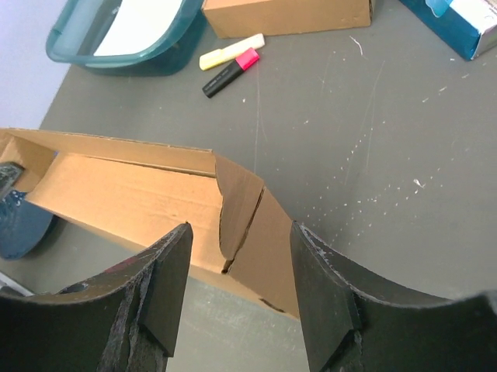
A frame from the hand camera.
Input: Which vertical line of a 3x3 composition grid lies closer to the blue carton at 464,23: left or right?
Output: right
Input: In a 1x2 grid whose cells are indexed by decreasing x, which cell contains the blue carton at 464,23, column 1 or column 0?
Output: column 0
